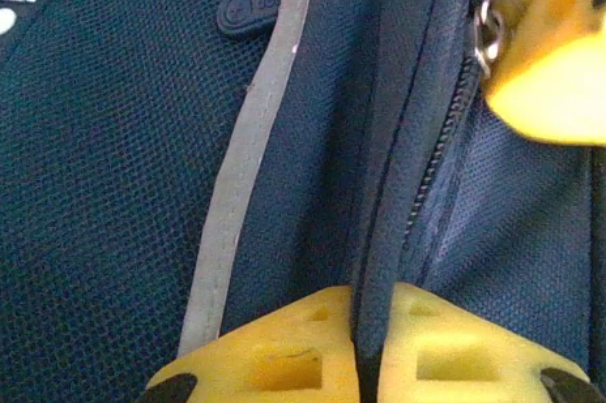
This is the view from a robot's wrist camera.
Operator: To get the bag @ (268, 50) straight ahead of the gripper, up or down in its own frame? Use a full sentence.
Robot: In the end effector's frame, the vertical direction toward the bag @ (268, 50) is up.
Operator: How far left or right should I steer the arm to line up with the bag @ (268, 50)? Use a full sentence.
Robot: Compared with the fingertips, the bag @ (268, 50) sits off to the side by 2.3 cm left.
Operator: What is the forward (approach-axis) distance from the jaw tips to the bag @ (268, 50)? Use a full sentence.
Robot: Only counting the approach direction, the bag @ (268, 50) is forward of the fingertip plane by 4.8 cm.
